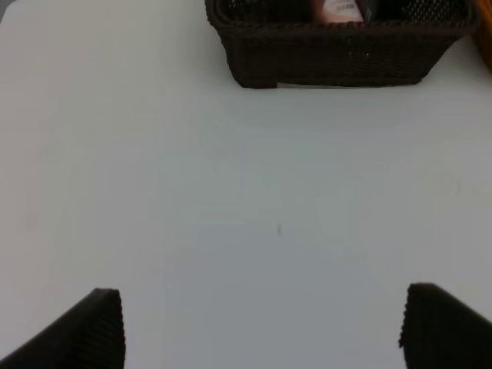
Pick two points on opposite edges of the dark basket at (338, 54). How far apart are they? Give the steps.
Actual span ~ 25.3 cm
Opposite edges: (222, 44), (451, 44)
Span in pixels = 451 - 222 = 229 px
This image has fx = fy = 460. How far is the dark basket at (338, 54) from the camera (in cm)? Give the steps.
Distance from the camera = focal length * actual span / span in pixels = 460 * 25.3 / 229 = 50.8 cm
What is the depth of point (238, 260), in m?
0.442
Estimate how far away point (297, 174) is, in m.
0.502
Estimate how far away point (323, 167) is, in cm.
51.0
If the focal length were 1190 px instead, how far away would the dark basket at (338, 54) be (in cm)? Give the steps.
Distance from the camera = focal length * actual span / span in pixels = 1190 * 25.3 / 229 = 131.5 cm
